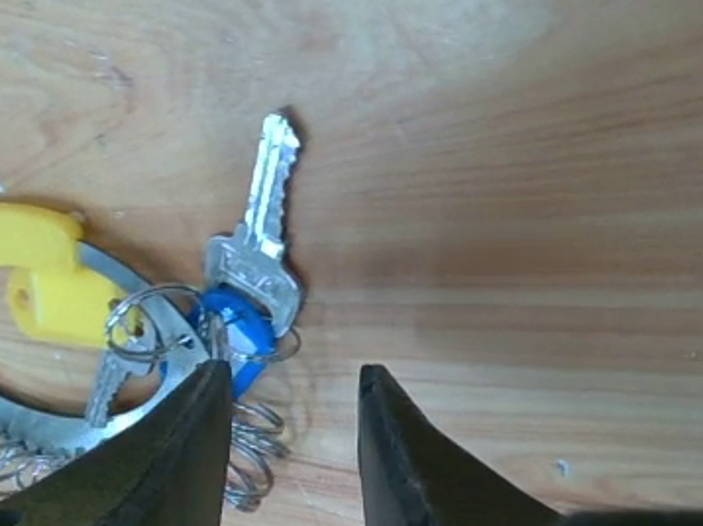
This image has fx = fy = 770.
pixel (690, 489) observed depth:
146 mm
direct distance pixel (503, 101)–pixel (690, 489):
83 mm
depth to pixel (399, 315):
157 mm
